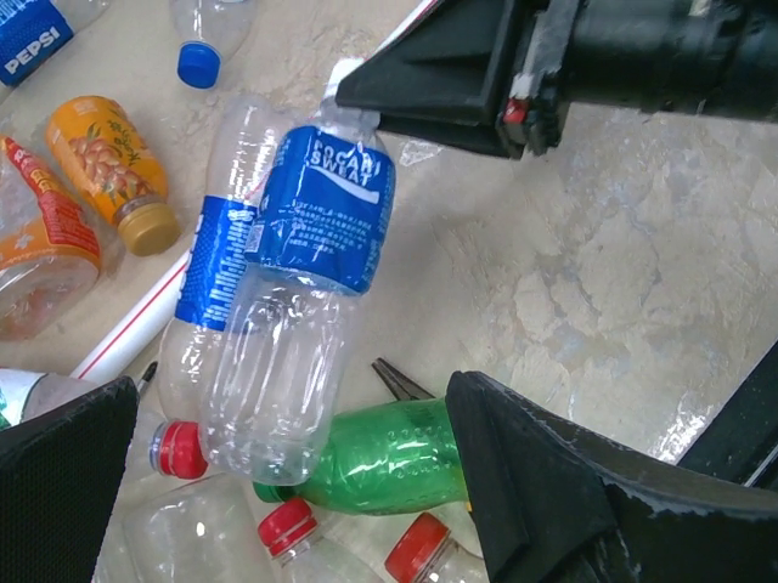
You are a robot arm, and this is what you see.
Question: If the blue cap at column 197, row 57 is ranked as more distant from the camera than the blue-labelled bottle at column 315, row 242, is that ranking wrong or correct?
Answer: Correct.

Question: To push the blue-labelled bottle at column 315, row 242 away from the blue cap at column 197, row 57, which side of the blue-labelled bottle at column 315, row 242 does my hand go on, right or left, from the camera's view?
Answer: Left.

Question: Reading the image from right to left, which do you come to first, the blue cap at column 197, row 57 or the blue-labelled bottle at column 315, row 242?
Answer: The blue-labelled bottle.

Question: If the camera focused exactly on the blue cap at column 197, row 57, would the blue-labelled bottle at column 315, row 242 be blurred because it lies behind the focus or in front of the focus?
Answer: In front of the focus.

